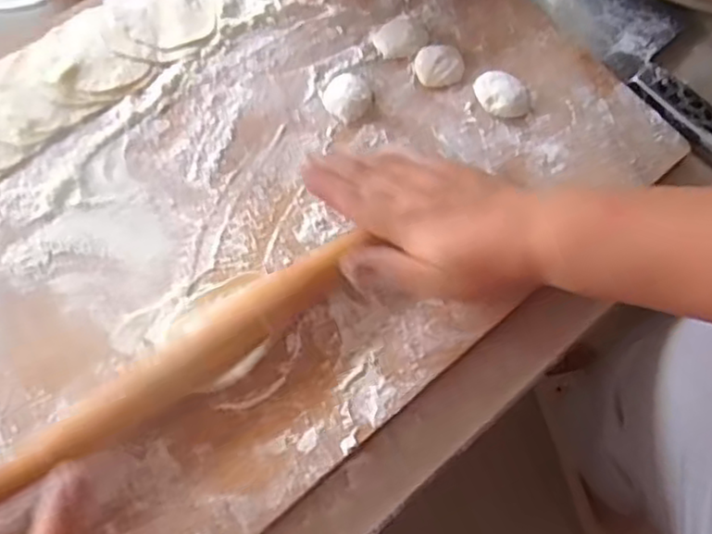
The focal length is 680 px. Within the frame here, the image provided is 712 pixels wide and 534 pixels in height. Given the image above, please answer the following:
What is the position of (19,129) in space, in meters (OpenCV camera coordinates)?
(-0.211, -0.089, 0.464)

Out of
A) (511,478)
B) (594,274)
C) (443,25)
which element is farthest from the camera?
(511,478)

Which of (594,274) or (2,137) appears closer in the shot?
(594,274)

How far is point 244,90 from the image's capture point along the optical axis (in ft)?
1.528

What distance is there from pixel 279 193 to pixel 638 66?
0.270 meters

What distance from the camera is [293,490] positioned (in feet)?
1.270

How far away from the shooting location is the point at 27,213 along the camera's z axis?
1.473ft

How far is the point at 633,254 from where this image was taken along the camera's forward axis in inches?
13.05

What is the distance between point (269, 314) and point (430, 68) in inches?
7.80

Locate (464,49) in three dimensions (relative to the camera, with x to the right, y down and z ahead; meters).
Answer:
(0.077, -0.153, 0.464)

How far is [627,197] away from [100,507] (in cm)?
32.3

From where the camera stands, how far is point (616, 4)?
0.481 m

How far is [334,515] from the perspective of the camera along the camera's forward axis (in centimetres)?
40.2

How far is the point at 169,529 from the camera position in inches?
15.15

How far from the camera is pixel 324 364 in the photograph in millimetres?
407

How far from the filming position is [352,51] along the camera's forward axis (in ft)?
1.539

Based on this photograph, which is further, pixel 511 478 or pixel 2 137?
pixel 511 478

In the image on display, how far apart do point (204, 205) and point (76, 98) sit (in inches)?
4.53

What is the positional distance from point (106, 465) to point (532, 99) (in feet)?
1.112

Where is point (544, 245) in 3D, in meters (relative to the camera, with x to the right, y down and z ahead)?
(0.099, -0.011, 0.344)

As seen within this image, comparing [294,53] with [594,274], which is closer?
[594,274]

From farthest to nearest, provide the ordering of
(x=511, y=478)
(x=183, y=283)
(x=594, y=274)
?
(x=511, y=478), (x=183, y=283), (x=594, y=274)
